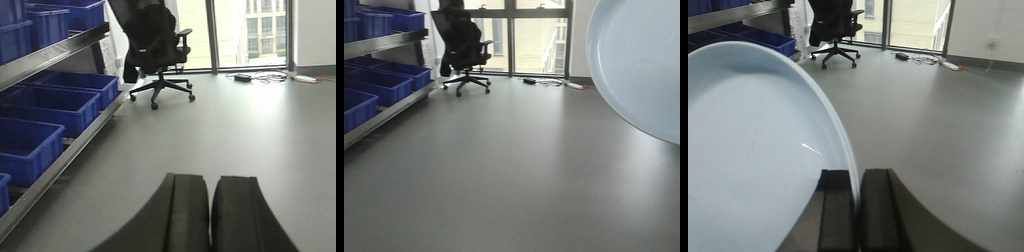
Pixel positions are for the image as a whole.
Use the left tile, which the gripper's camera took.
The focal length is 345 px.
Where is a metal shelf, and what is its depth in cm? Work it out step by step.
Position in the image: (49, 52)
Edge pixels: (41, 48), (50, 66)
Apparent span = √((50 − 41)² + (66 − 48)²) = 20 px
Physical span ≈ 10.6 cm
Distance from the camera = focal length × physical span ÷ apparent span = 345 × 10.6 ÷ 20 = 182.8 cm
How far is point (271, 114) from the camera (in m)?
2.628
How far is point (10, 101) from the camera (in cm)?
210.5
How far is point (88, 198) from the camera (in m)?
1.817
